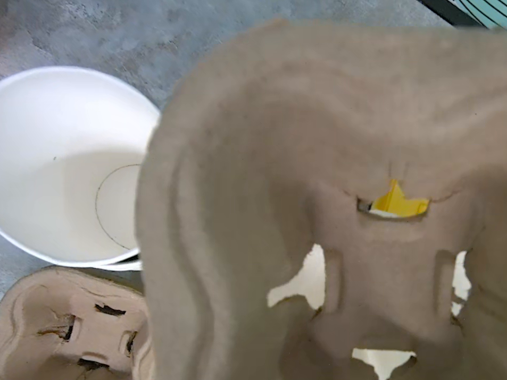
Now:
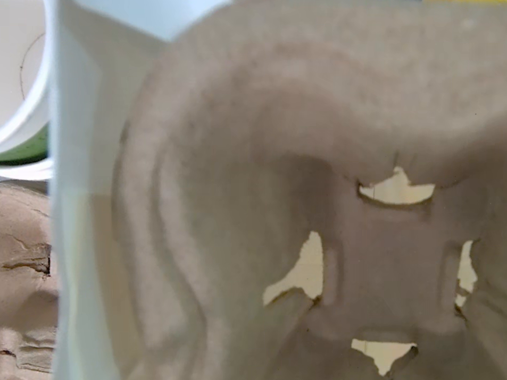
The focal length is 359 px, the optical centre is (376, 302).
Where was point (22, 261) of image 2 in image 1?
[51, 328]
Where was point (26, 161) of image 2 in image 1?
[129, 260]
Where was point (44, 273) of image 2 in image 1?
[64, 339]
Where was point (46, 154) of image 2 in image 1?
[143, 256]
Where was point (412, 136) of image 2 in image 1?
moved
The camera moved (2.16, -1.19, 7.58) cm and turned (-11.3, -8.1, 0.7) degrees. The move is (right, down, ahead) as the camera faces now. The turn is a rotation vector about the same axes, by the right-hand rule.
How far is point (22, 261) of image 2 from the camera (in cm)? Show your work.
In image 1: (51, 328)
Lens distortion: small
With the camera's turn undone = (51, 328) rotated by (11.3, 8.1, -0.7) degrees = (132, 261)
Disparity in x = 132 − 22 = 110 px
Pixels from centre = 132 − 376 = -244 px
Depth = (focal length × move right − pixels from centre × move ahead) / disparity = (359 × 2.16 − (-244) × 7.58) / 110 = (775.44 − (-1849.52)) / 110 = 2624.96 / 110 = 23.9 cm
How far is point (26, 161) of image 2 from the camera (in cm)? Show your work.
In image 1: (129, 260)
Lens distortion: small, but non-square pixels can throw off triangulation
Depth ≈ 13.4 cm
